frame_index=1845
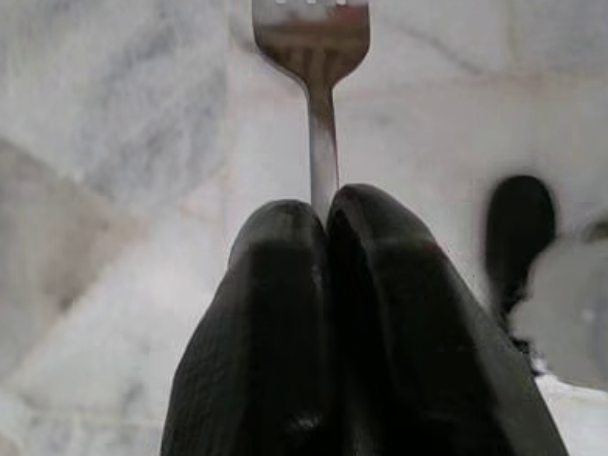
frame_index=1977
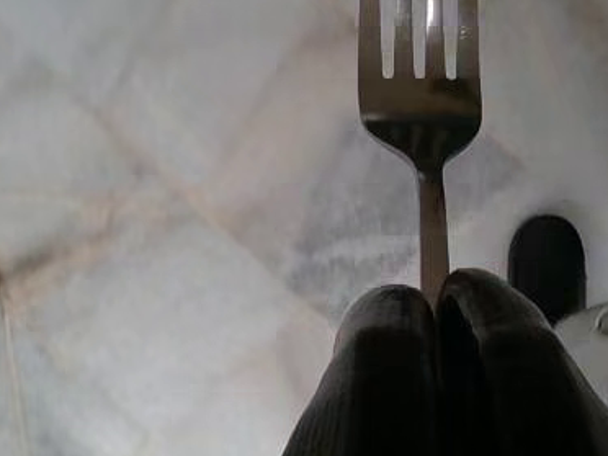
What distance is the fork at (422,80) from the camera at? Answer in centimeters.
12.4 centimeters
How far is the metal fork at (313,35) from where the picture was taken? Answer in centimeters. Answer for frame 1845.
12.1 centimeters
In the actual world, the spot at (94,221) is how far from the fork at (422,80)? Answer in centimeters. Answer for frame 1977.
70.1 centimeters
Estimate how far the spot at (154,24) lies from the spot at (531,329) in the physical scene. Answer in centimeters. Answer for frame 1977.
74.8 centimeters
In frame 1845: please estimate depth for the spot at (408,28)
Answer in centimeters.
65.7 centimeters
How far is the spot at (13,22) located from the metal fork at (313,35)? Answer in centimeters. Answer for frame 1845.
73.6 centimeters
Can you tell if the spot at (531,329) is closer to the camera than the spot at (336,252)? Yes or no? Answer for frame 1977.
yes
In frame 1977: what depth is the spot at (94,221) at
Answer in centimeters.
77.7 centimeters
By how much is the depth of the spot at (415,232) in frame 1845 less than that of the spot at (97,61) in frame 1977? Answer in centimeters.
70.2 centimeters
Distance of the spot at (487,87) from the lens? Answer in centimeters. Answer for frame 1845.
65.0 centimeters
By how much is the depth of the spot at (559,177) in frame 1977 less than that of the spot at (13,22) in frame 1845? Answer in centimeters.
10.6 centimeters
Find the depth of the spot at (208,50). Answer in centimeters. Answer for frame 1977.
73.7 centimeters
